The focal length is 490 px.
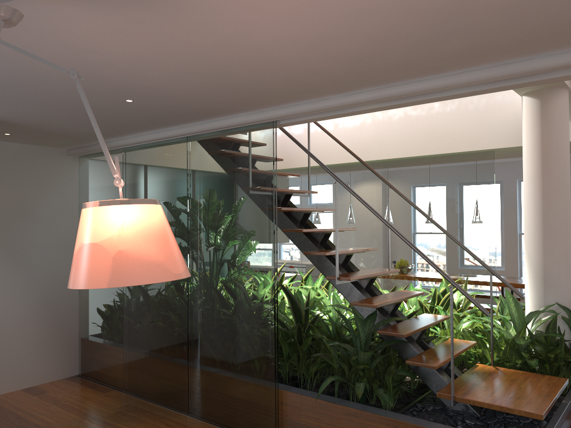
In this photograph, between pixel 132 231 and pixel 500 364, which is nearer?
pixel 132 231

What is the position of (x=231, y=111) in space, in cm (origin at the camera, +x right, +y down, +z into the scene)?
(-38, -72, 347)

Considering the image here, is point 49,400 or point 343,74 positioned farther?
point 49,400

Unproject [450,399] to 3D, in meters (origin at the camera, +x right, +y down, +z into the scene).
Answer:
(0.98, 1.10, 2.93)

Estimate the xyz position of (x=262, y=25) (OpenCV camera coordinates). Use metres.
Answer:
(-0.09, -0.75, 1.96)

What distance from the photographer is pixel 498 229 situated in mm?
9336

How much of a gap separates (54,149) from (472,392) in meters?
4.36

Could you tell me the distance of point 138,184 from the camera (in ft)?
14.7

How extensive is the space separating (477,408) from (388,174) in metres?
3.03

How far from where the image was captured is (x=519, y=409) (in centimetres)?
271

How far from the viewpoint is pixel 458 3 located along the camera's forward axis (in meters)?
1.77

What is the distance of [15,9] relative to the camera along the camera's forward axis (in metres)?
1.62

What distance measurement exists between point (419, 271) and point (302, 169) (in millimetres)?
2006

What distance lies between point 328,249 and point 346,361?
2.96 feet

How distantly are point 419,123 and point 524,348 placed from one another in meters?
2.57

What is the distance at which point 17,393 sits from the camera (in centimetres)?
459

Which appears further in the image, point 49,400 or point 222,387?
point 49,400

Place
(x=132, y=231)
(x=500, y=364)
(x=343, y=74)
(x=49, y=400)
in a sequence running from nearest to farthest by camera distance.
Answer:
(x=132, y=231), (x=343, y=74), (x=500, y=364), (x=49, y=400)

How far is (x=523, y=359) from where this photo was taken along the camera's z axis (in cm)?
355

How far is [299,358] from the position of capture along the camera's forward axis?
3929 mm

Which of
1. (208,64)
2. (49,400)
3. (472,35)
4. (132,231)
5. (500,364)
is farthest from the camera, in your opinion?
(49,400)

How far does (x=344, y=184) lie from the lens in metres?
3.38

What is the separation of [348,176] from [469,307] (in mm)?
2019
